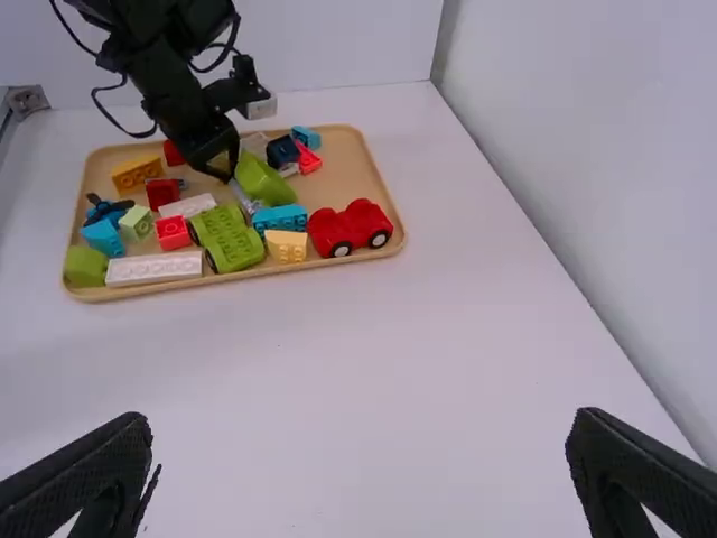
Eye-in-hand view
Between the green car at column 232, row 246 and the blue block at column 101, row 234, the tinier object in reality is the blue block.
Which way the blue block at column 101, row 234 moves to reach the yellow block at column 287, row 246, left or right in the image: right.
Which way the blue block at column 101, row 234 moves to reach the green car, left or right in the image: right.
